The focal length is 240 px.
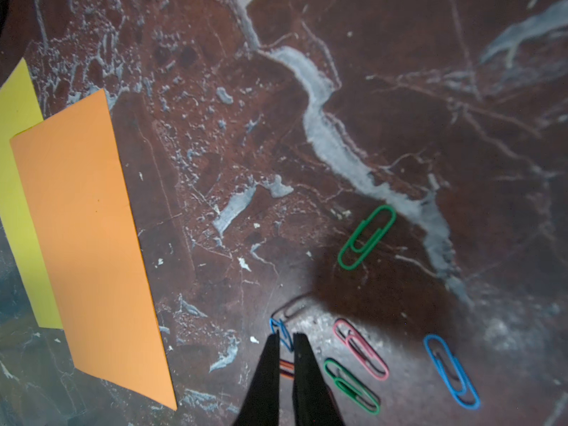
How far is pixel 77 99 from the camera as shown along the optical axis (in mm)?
160

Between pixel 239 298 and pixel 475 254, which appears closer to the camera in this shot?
pixel 475 254

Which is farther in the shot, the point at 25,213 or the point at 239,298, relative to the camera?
the point at 25,213

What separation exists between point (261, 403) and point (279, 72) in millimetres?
106

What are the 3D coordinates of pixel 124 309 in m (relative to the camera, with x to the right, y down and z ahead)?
(-0.121, 0.068, 0.183)

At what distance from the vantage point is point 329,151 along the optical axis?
94 millimetres

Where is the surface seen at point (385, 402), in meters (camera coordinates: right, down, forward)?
(0.044, 0.076, 0.104)

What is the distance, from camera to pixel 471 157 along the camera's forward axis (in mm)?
75

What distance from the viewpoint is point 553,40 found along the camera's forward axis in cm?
6.2

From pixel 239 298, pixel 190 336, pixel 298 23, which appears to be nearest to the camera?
pixel 298 23

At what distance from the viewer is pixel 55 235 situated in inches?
8.23

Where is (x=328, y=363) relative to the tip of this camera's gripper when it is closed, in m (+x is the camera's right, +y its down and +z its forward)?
(0.020, 0.015, 0.016)

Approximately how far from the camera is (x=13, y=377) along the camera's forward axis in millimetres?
365

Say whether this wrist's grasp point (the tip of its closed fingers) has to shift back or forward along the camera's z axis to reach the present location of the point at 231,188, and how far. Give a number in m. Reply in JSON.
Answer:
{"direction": "forward", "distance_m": 0.022}

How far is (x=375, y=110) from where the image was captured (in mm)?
84

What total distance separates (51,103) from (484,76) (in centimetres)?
25.6

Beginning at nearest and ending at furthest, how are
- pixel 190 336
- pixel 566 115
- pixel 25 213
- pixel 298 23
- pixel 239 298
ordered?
pixel 566 115, pixel 298 23, pixel 239 298, pixel 190 336, pixel 25 213

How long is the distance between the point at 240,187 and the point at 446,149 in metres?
0.08

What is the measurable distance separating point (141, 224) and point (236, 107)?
10.0cm

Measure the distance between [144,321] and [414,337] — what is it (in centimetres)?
17.4

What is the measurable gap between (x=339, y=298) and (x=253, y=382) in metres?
0.05

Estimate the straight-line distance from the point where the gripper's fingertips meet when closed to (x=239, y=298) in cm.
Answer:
4.2

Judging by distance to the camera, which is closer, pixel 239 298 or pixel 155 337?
pixel 239 298

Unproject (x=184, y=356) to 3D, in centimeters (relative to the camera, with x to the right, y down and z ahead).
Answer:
(-6.6, 8.9, 16.2)

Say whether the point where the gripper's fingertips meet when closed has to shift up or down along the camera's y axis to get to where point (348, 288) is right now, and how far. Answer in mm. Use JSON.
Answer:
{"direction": "up", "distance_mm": 20}

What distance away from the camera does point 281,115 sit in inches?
3.92

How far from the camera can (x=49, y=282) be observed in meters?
0.23
